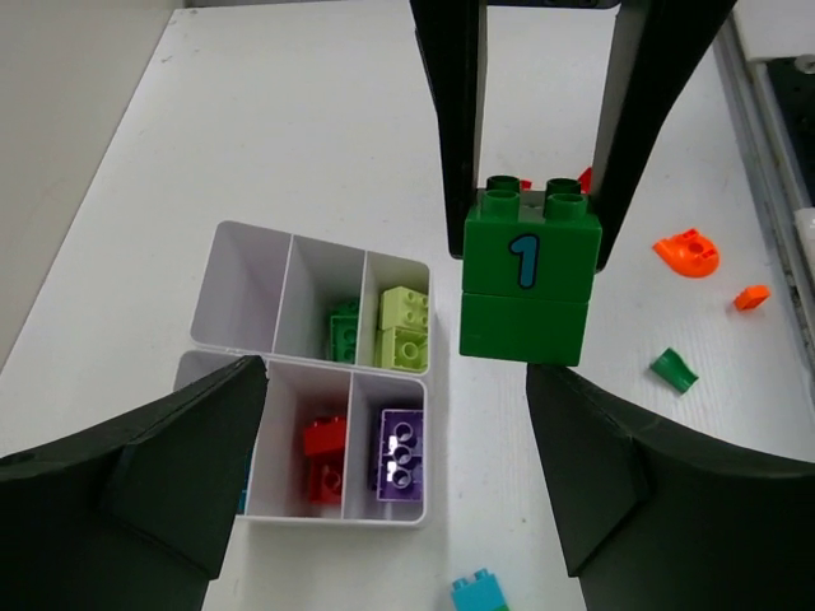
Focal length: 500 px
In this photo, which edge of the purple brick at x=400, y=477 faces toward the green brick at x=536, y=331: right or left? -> Right
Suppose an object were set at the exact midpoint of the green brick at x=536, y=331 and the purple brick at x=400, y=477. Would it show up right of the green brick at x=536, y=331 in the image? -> No
